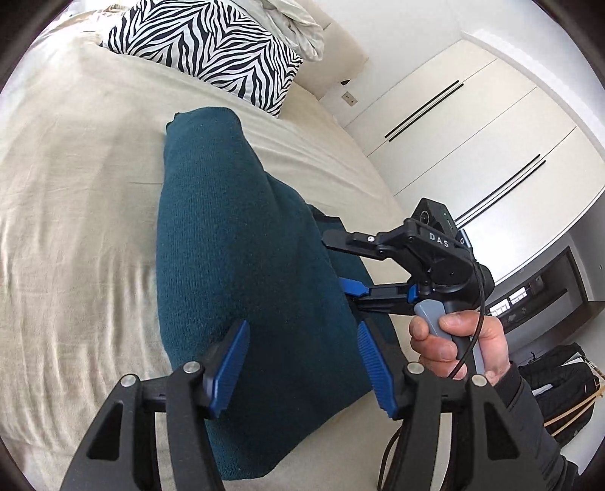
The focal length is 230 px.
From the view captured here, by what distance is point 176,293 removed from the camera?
11.4cm

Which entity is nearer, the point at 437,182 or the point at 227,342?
the point at 227,342

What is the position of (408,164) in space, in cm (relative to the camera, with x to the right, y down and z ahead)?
(89.0, -80.6, 167.7)

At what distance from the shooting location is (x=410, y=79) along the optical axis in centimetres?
159.2

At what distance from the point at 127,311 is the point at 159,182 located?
12.9cm

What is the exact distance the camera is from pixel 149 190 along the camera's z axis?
16.9 centimetres

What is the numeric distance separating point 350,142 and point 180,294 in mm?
1167

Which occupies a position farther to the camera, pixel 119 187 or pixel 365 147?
pixel 365 147

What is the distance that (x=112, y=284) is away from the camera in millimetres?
114

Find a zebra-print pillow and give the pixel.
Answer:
[212,49]

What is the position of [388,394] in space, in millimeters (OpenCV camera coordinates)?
(29, 45, 65)

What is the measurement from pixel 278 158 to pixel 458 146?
1764 millimetres

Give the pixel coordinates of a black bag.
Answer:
(559,385)

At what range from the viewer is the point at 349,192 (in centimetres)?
54.9

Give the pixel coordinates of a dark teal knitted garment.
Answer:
(242, 241)

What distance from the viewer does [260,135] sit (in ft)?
1.317

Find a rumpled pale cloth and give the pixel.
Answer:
(291, 22)

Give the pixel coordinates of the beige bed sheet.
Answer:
(76, 196)

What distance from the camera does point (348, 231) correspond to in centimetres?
41.8

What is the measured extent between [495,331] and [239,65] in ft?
2.352

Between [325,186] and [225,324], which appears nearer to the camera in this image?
[225,324]

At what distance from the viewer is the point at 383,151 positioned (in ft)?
6.024
